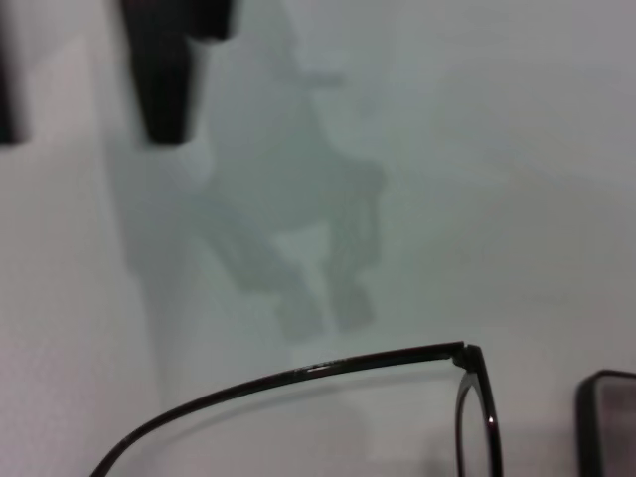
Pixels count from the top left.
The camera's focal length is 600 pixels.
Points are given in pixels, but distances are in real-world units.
Straight-line distance, point (388, 22) to point (564, 17): 10.9 cm.
The camera is separated from point (564, 17) by 35.5 cm.
Looking through the camera, point (515, 20) is about 34.7 cm away.
The distance between the lens and point (388, 22) is 33.0 cm.
